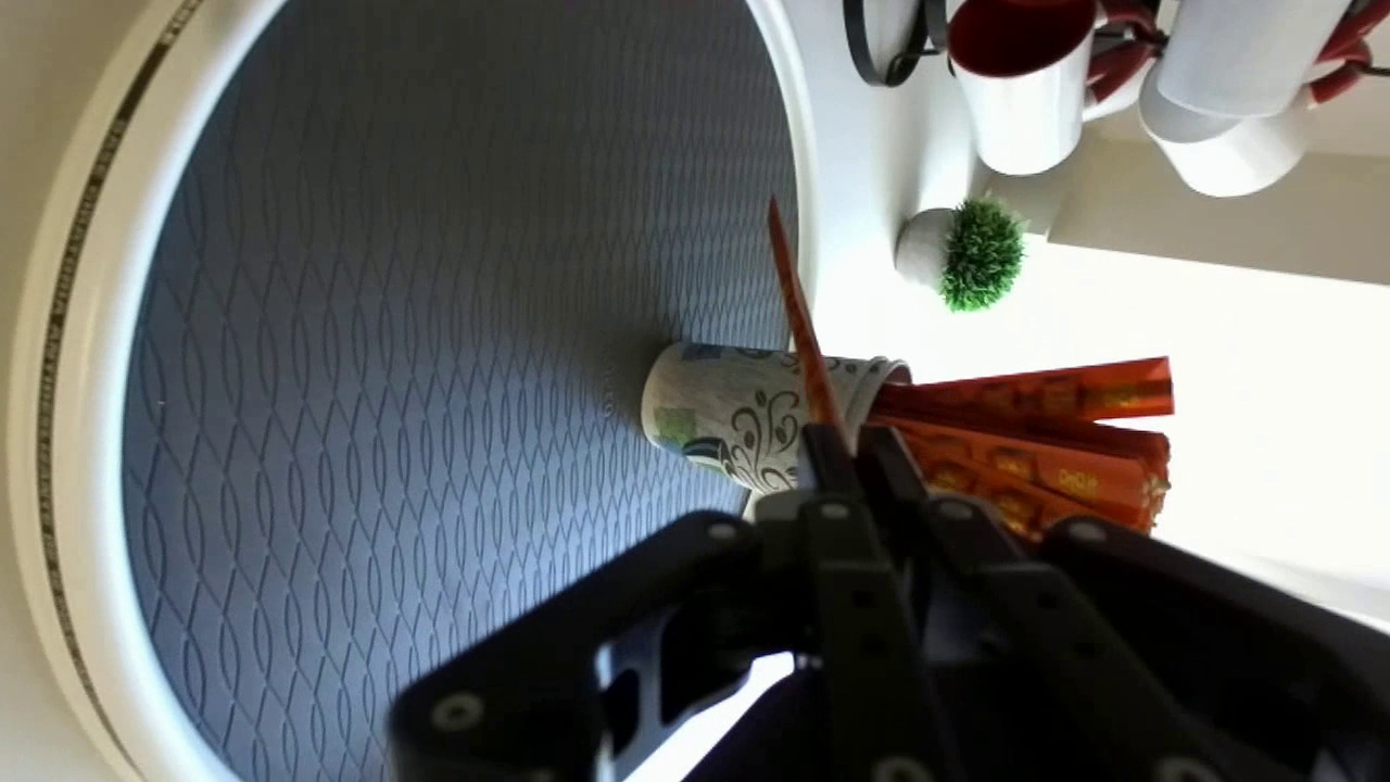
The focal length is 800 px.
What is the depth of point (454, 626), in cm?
33.2
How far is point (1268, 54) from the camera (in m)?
0.44
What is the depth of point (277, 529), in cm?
24.9
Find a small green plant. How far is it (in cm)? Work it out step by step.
Position in the image: (986, 229)
Opposite edges: (976, 309), (990, 199)
Apparent span = sqrt((990 - 976)**2 + (309 - 199)**2) = 111 px
Physical span ~ 10.8 cm
Depth = focal length * physical span / apparent span = 800 * 10.8 / 111 = 77.8 cm
